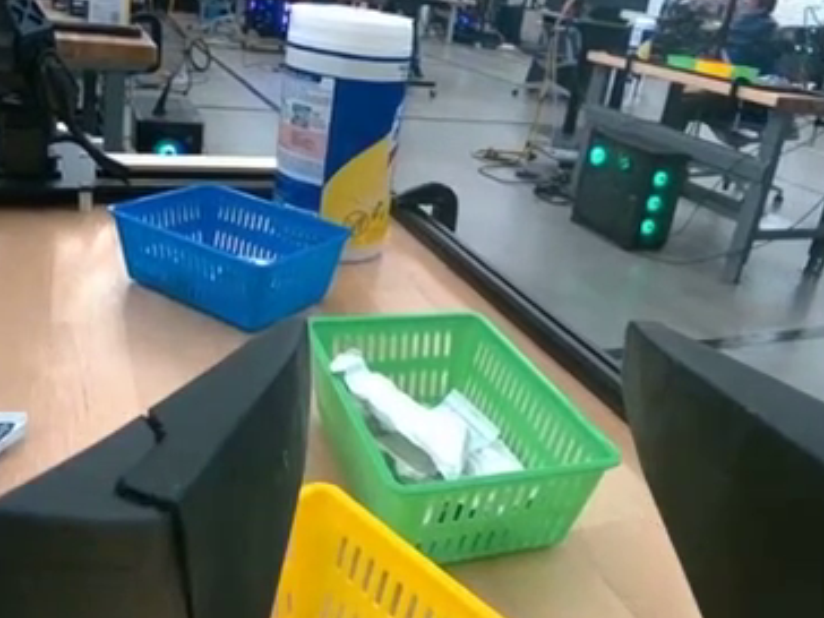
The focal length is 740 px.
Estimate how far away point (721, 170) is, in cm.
291.1
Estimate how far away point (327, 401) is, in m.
0.402
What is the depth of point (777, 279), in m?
2.953
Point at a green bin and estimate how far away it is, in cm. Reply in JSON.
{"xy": [469, 354], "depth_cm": 45.4}
